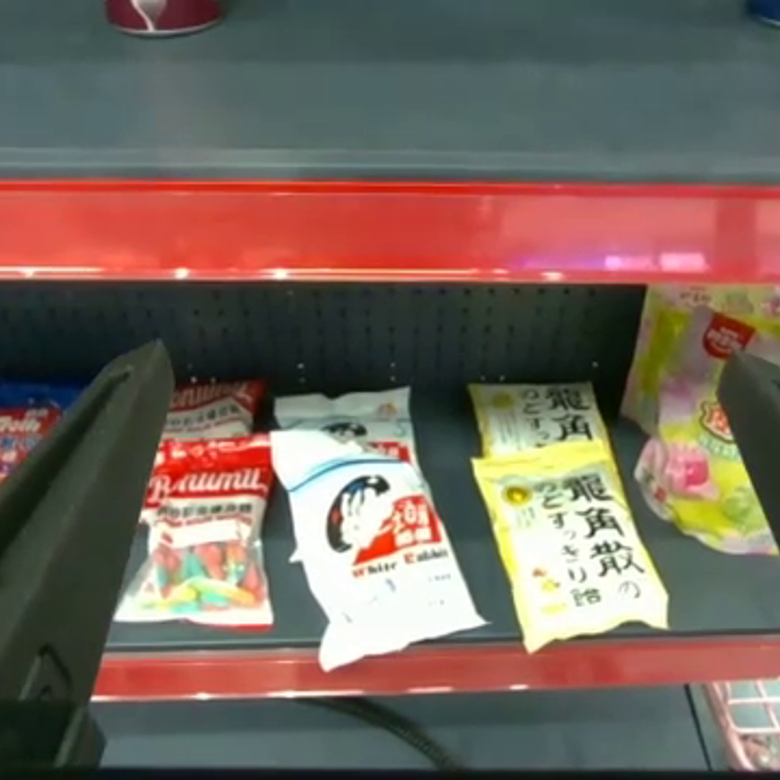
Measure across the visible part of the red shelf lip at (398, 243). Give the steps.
Actual size ≈ 3.8 cm
Edge pixels: (398, 182), (398, 279)
Apparent size = 279 - 182 = 97 px
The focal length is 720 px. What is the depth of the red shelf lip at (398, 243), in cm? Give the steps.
Distance = focal length · actual size / apparent size = 720 · 3.8 / 97 = 28.2 cm
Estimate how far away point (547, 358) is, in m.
0.714
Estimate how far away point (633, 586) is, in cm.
57.2
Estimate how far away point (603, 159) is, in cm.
28.2
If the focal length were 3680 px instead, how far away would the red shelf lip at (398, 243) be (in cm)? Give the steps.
Distance = focal length · actual size / apparent size = 3680 · 3.8 / 97 = 144.2 cm
